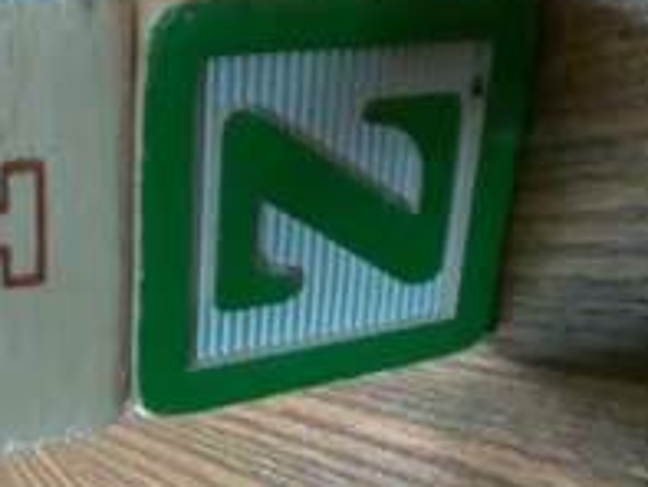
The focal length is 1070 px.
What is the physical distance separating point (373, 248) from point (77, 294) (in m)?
0.022

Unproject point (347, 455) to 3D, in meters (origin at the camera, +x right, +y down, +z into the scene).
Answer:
(0.002, 0.022, 0.115)

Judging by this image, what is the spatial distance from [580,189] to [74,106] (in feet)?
0.119

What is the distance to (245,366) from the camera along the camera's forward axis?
0.076 m

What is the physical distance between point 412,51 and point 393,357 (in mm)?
24

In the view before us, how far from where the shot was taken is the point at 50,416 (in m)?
0.070

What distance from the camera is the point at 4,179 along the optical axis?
6.2cm

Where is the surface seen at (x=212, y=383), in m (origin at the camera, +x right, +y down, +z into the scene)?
(-0.008, 0.010, 0.076)

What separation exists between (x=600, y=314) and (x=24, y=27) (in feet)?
0.144

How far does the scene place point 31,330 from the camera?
67 mm

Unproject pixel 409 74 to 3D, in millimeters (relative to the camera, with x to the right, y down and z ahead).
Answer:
(6, -12, 72)

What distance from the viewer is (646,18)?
0.225 feet

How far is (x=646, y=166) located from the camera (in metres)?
0.071

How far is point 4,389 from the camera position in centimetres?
6.8

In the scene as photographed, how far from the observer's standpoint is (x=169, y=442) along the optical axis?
0.559ft

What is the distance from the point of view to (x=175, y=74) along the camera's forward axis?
64mm

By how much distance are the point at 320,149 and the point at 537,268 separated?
0.070 ft
